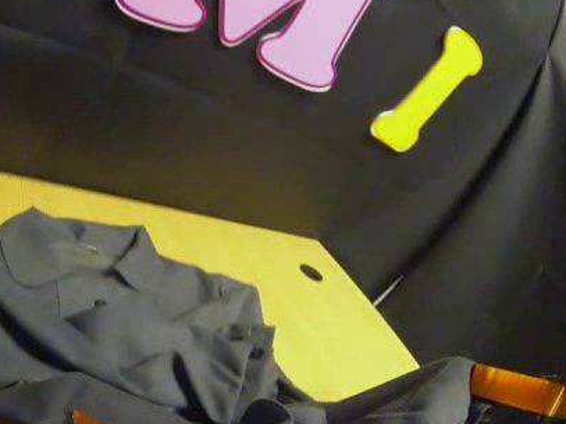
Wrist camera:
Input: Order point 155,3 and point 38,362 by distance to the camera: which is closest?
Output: point 38,362
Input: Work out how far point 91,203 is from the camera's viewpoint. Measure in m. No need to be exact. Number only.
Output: 0.62
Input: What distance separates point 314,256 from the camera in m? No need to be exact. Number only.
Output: 0.91
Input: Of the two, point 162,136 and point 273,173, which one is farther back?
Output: point 273,173
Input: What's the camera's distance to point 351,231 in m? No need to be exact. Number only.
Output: 0.99
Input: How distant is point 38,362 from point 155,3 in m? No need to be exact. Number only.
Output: 0.46
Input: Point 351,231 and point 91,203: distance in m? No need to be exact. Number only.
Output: 0.58
